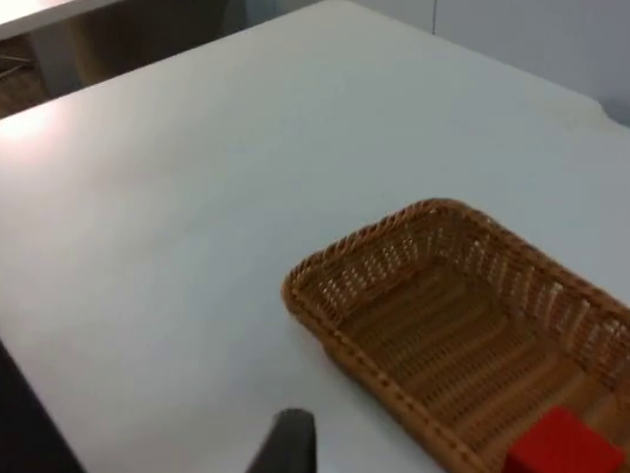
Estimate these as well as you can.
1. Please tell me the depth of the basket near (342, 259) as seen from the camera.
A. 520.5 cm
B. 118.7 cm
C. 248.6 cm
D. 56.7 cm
D
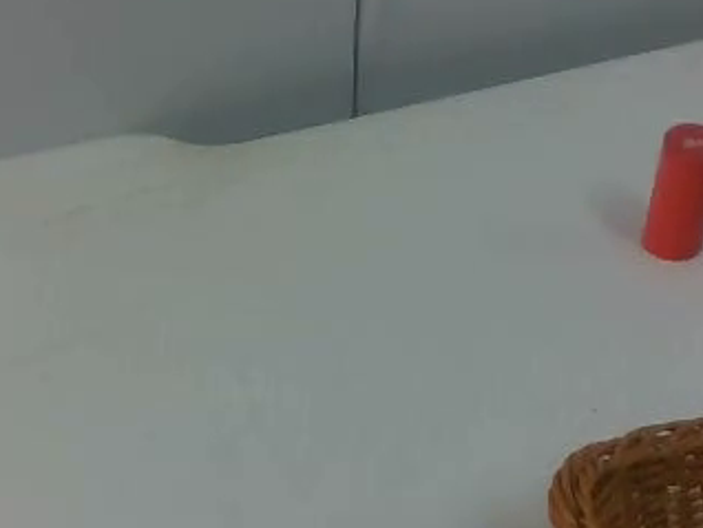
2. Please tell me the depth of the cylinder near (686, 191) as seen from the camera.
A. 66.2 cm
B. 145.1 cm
A
